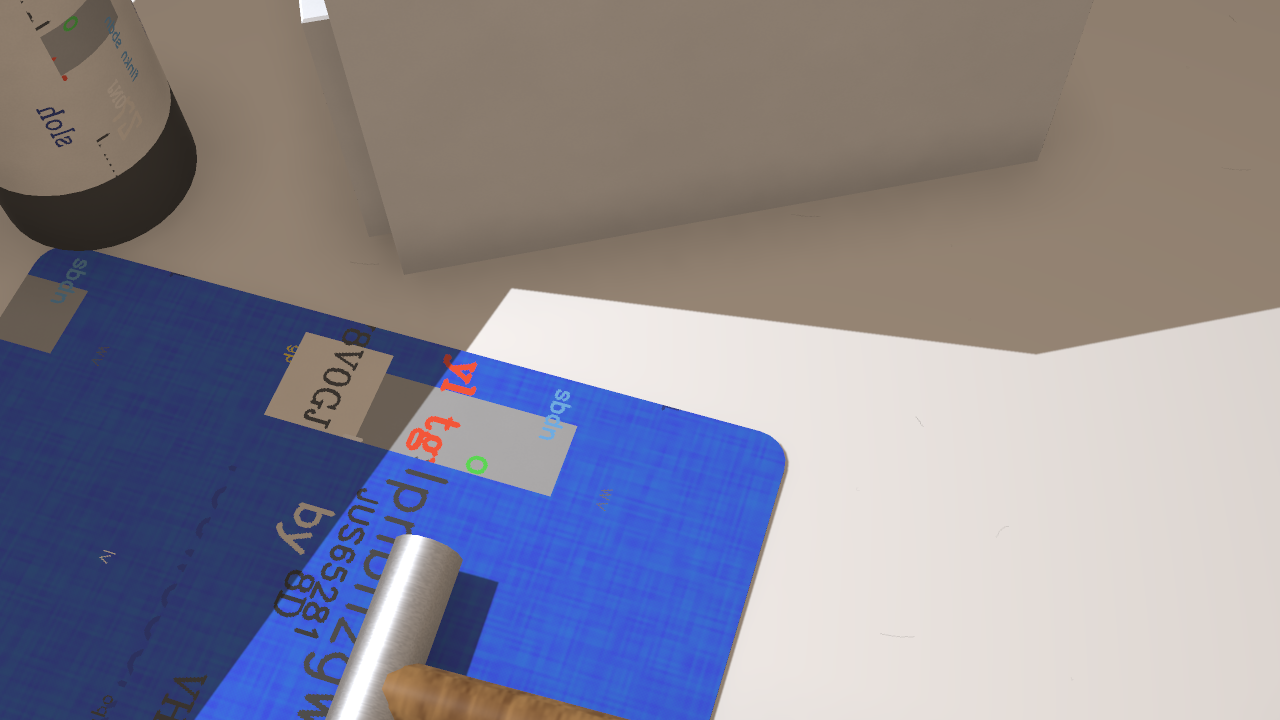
How far away from the viewer does the spot at pixel (788, 127) sit (cm)? Answer in a sentence.
The camera depth at the spot at pixel (788, 127) is 59.0 centimetres.
How distant is the spot at pixel (932, 173) from the spot at pixel (633, 209) (cm)? Answer in a sentence.
Between the spot at pixel (633, 209) and the spot at pixel (932, 173), the distance is 13.6 centimetres.
Which is closer to where the photo was taken from, the spot at pixel (633, 209) or the spot at pixel (434, 21)? Answer in a sentence.
Comparing the spot at pixel (633, 209) and the spot at pixel (434, 21), the smaller distance from the camera belongs to the spot at pixel (434, 21).
What's the z-distance of the spot at pixel (932, 173) from the camera (cm)? Answer in a sentence.
The estimated depth of the spot at pixel (932, 173) from the camera is 63.9 centimetres.
